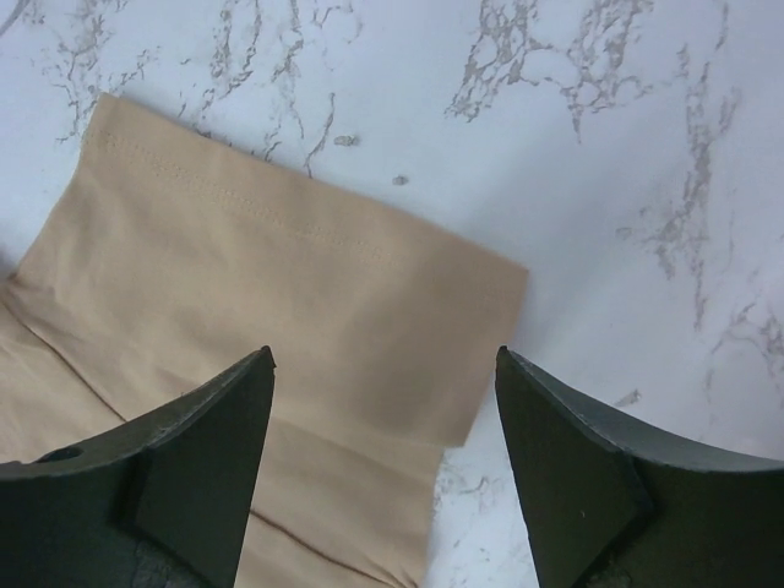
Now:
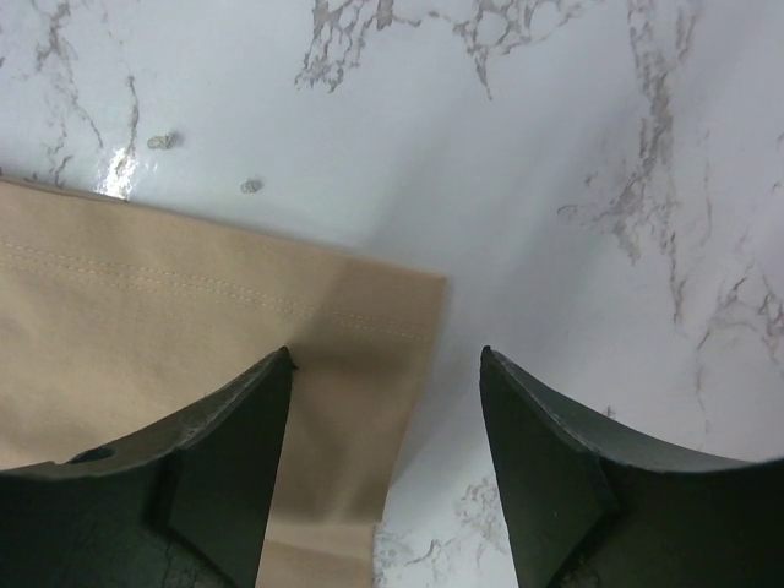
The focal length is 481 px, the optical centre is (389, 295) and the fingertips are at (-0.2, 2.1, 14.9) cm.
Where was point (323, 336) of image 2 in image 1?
[431, 297]
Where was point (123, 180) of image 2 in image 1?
[312, 163]
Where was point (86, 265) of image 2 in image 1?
[280, 218]
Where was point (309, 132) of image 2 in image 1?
[447, 148]
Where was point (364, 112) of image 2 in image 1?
[489, 139]
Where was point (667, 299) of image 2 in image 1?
[691, 310]
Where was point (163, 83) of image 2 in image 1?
[353, 101]
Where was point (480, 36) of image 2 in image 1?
[579, 98]
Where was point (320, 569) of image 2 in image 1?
[393, 484]
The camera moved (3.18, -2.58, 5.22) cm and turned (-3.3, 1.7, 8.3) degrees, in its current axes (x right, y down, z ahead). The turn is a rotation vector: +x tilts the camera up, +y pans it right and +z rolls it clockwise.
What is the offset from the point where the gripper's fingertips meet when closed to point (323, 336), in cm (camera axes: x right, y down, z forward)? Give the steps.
Same point in image 1: (431, 297)
Lens distortion: small
Corrected for the turn = (431, 297) rotated by (3.3, -1.7, -8.3) degrees = (415, 264)
Parallax in x = 415 − 323 = 92 px
Pixels from centre = 415 − 389 = 26 px
Depth = (focal length × move right − pixels from centre × move ahead) ÷ parallax = (481 × 3.18 − 26 × 5.22) ÷ 92 = (1529.58 − 135.72) ÷ 92 = 1393.86 ÷ 92 = 15.2 cm
Right of the camera = (x − centre x) × depth ÷ focal length = (323 − 389) × 15.2 ÷ 481 = -2.1 cm
Down from the camera = (y − centre y) × depth ÷ focal length = (336 − 295) × 15.2 ÷ 481 = 1.3 cm
From the fingertips = (right, down, depth) − fingertips = (-2.1, 1.3, 15.2) − (-0.2, 2.1, 14.9) = (-1.9, -0.8, 0.3) cm
If I closed now, would that point be between the fingertips? maybe
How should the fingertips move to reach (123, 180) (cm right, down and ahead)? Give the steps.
Same point in image 1: (312, 163)
Lens distortion: small
Corrected for the turn = (312, 163) rotated by (3.3, -1.7, -8.3) degrees = (275, 146)
Parallax in x = 275 − 123 = 152 px
Pixels from centre = 275 − 389 = -114 px
Depth = (focal length × move right − pixels from centre × move ahead) ÷ parallax = (481 × 3.18 − (-114) × 5.22) ÷ 152 = (1529.58 − (-595.08)) ÷ 152 = 2124.66 ÷ 152 = 14.0 cm
Right of the camera = (x − centre x) × depth ÷ focal length = (123 − 389) × 14.0 ÷ 481 = -7.7 cm
Down from the camera = (y − centre y) × depth ÷ focal length = (180 − 295) × 14.0 ÷ 481 = -3.3 cm
From the fingertips = (right, down, depth) − fingertips = (-7.7, -3.3, 14.0) − (-0.2, 2.1, 14.9) = (-7.5, -5.4, -0.9) cm
If I closed now, would that point be between the fingertips? no
